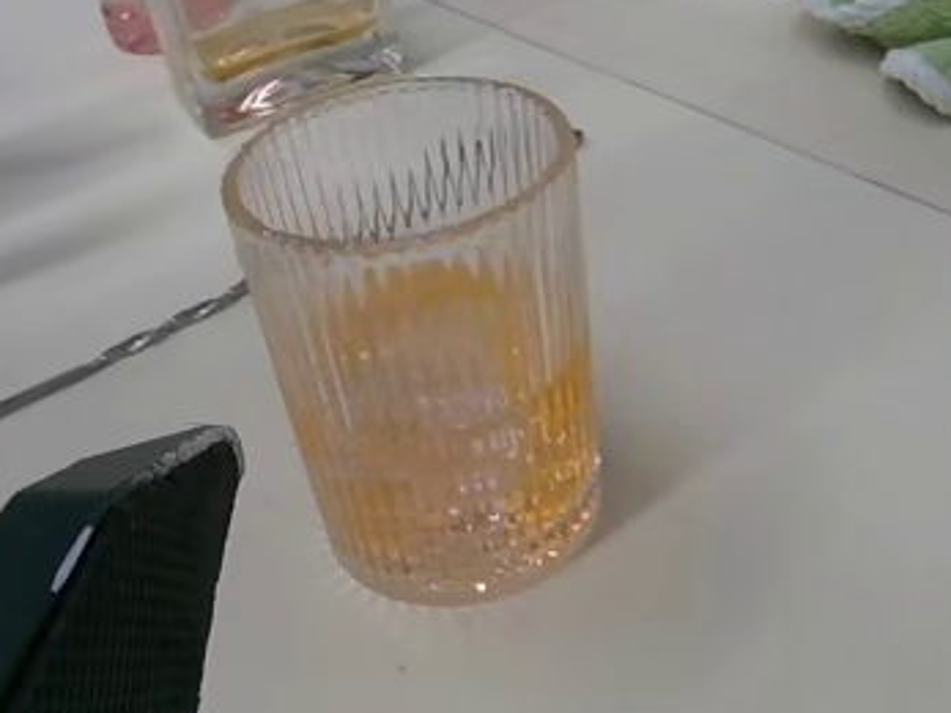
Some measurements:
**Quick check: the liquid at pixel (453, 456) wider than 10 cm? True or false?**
false

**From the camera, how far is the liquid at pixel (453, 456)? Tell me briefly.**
Roughly 20.8 cm from the viewpoint.

